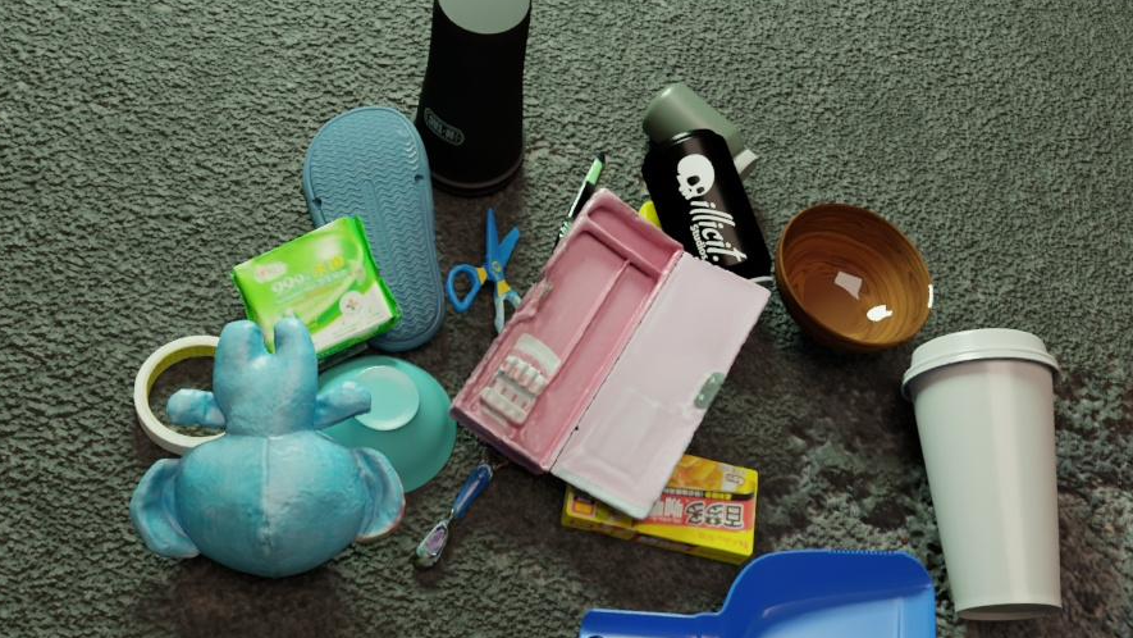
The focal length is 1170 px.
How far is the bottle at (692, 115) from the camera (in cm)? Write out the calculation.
Edge pixels: (652, 100), (745, 175)
True size across the view ≈ 11.3 cm
Apparent size = √((745 − 652)² + (175 − 100)²) = 119 px
Distance from the camera = focal length × true size ÷ apparent size = 1170 × 11.3 ÷ 119 = 111.1 cm
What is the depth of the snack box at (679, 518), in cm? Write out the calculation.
Edge pixels: (565, 489), (755, 532)
True size across the view ≈ 15.5 cm
Apparent size = √((755 − 565)² + (532 − 489)²) = 195 px
Distance from the camera = focal length × true size ÷ apparent size = 1170 × 15.5 ÷ 195 = 93.0 cm
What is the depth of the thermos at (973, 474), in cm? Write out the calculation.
Edge pixels: (980, 329), (984, 619)
True size across the view ≈ 24.1 cm
Apparent size = √((984 − 980)² + (619 − 329)²) = 290 px
Distance from the camera = focal length × true size ÷ apparent size = 1170 × 24.1 ÷ 290 = 97.2 cm
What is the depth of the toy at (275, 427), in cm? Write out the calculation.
Edge pixels: (129, 502), (405, 502)
True size across the view ≈ 19.5 cm
Apparent size = 405 − 129 = 276 px
Distance from the camera = focal length × true size ÷ apparent size = 1170 × 19.5 ÷ 276 = 82.7 cm
